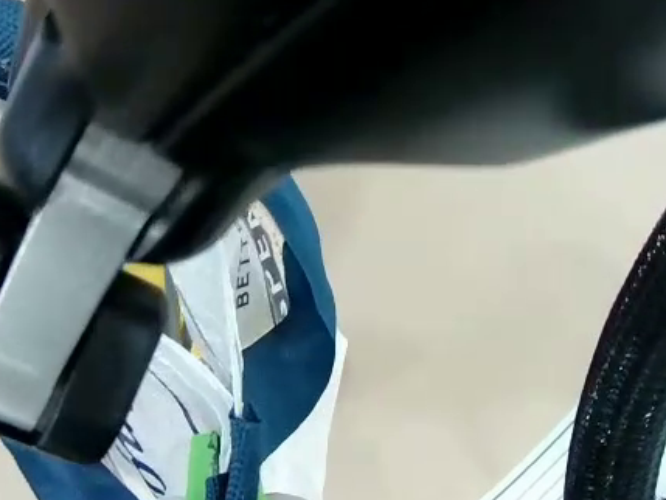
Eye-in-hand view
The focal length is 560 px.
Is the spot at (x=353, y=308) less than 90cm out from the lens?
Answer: yep
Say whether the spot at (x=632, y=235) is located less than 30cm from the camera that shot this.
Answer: nope
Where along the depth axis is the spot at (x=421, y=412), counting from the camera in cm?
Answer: 42.3cm
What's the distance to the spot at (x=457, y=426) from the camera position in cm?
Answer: 43.1cm
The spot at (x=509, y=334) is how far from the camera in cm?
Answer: 43.6cm
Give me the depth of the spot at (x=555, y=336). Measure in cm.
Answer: 44.7cm
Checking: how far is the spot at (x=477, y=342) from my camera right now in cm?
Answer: 42.9cm
